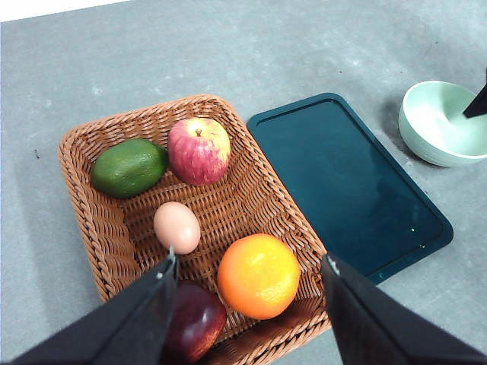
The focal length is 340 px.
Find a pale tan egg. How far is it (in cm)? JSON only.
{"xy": [176, 224], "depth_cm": 34.5}
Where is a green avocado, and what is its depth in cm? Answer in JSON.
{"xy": [132, 165], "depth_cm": 36.4}
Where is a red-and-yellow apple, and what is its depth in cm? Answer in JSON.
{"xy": [198, 142], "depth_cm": 36.3}
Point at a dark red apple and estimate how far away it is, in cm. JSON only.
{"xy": [198, 321], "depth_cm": 28.1}
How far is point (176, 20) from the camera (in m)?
0.607
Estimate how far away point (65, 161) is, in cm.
35.2
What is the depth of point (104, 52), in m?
0.544
